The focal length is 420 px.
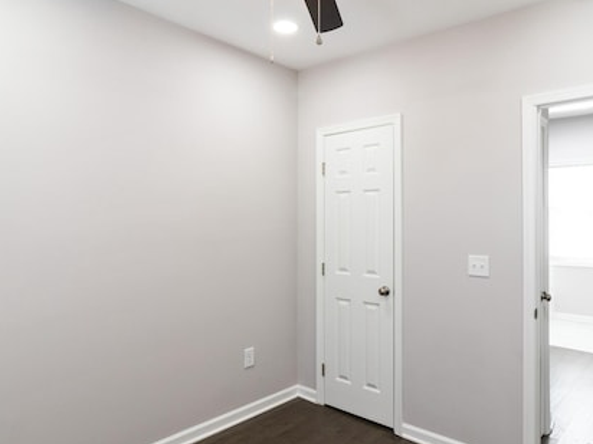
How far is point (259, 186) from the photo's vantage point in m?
3.35

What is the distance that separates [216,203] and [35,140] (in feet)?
3.75

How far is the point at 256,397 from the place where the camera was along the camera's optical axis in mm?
3259

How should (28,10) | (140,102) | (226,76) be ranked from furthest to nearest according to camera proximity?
1. (226,76)
2. (140,102)
3. (28,10)

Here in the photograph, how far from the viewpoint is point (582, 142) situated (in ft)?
16.1

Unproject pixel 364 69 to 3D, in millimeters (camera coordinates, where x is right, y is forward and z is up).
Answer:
(518, 3197, 1126)

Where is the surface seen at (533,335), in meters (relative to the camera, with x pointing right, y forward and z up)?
(1.37, 2.32, -0.66)

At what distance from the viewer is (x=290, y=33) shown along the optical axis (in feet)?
9.58

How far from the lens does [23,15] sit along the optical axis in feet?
7.30

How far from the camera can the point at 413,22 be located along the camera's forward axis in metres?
2.70

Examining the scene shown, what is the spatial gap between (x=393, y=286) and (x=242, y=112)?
1705 mm

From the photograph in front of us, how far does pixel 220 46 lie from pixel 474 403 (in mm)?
2953

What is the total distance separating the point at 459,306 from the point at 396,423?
98 cm

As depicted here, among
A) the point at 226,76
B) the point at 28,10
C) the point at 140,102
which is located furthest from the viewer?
the point at 226,76

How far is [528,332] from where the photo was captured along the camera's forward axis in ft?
7.64

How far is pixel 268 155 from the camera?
11.2 ft

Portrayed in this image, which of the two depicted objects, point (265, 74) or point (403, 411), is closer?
point (403, 411)

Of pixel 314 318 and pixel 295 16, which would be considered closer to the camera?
pixel 295 16

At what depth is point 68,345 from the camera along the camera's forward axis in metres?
2.31

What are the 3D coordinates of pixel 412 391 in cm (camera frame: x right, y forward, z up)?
(81, 284, -119)

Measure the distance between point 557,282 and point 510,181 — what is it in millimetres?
4920

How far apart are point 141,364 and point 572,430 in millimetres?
3020

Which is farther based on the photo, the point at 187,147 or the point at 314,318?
the point at 314,318
